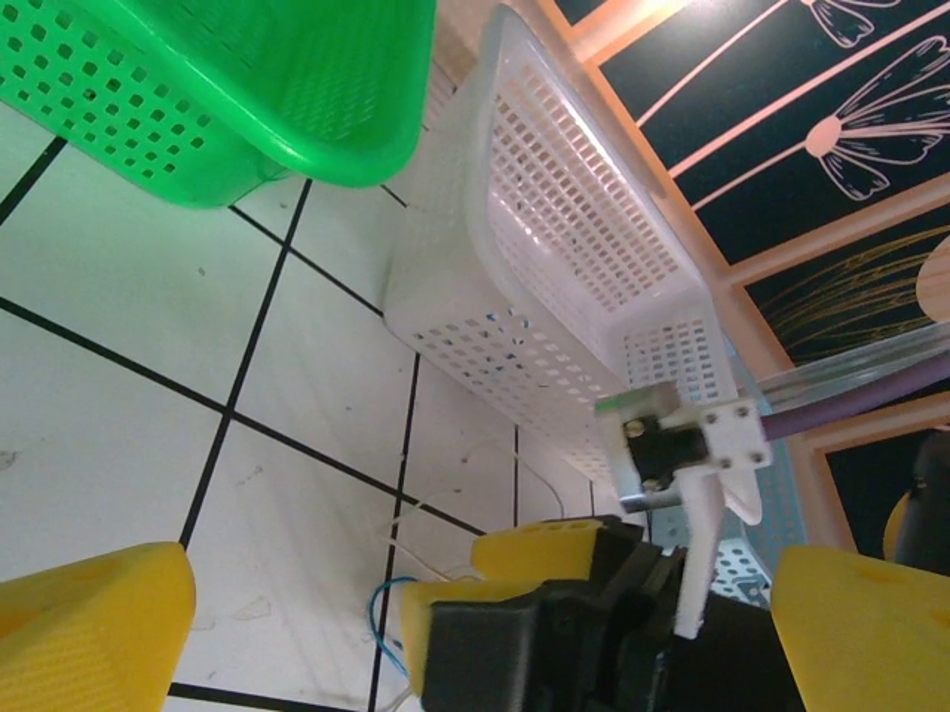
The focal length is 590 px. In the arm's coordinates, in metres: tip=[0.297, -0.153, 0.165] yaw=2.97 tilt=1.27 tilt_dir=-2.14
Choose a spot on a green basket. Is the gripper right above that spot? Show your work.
Green basket: at (199, 97)
Spot straight below the gripper: (68, 661)
Error right in the picture ≈ -0.053 m (as if seen from straight overhead; perspective puts the point's pixel right of the landing spot)
Error up in the picture ≈ 0.134 m
Picture right, in the arm's axes = (cos(yaw), sin(yaw)) = (cos(2.97), sin(2.97)) = (-0.985, 0.171)
Picture up, in the arm's axes = (-sin(yaw), cos(yaw)) = (-0.171, -0.985)
Move = error right × picture right + error up × picture up = -0.053 × (-0.985, 0.171) + 0.134 × (-0.171, -0.985) = (0.029, -0.141) m
Target = tip + move = (0.297, -0.153) + (0.029, -0.141) = (0.326, -0.294) m
Distance to move = √(0.029² + (-0.141)²) = 0.144 m
Lined up (within 0.02 m)? 0.144 ≥ 0.02, so no
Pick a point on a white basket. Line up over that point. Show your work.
White basket: at (509, 174)
Spot straight below the gripper: (68, 661)
Error right in the picture ≈ 0.180 m
Error up in the picture ≈ 0.377 m
Picture right, in the arm's axes = (cos(yaw), sin(yaw)) = (cos(2.97), sin(2.97)) = (-0.985, 0.171)
Picture up, in the arm's axes = (-sin(yaw), cos(yaw)) = (-0.171, -0.985)
Move = error right × picture right + error up × picture up = 0.180 × (-0.985, 0.171) + 0.377 × (-0.171, -0.985) = (-0.242, -0.341) m
Target = tip + move = (0.297, -0.153) + (-0.242, -0.341) = (0.055, -0.494) m
Distance to move = √((-0.242)² + (-0.341)²) = 0.418 m
Lined up to begin with (within 0.02 m)? 0.418 ≥ 0.02, so no
